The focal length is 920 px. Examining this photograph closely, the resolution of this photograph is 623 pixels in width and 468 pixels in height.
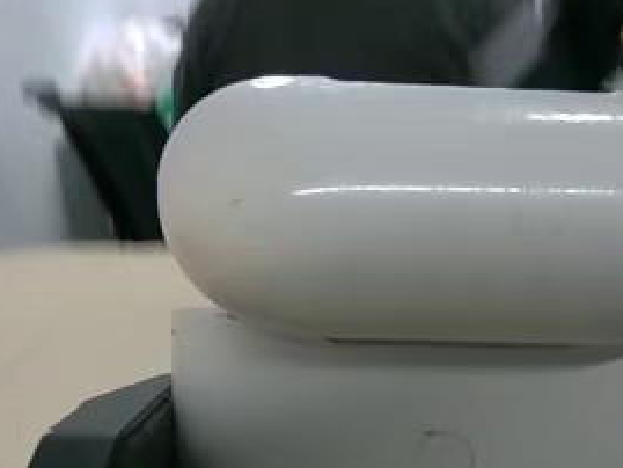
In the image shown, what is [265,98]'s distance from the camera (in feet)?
0.28

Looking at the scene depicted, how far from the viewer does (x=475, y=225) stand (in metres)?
0.08

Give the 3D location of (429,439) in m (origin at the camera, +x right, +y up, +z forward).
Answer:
(0.011, -0.019, 0.084)

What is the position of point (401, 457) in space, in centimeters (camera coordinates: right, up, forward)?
(0.8, -2.1, 8.4)

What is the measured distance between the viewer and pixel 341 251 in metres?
0.08

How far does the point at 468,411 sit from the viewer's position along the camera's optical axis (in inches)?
3.31

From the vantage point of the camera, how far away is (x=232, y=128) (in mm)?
84

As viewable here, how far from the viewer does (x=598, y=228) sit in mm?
77

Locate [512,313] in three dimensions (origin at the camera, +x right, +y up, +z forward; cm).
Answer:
(1.8, -0.7, 8.0)

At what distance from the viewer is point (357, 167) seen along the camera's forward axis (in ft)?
0.26

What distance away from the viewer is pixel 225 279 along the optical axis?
0.08 meters

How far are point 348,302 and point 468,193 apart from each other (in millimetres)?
14

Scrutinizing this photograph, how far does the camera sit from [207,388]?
88mm
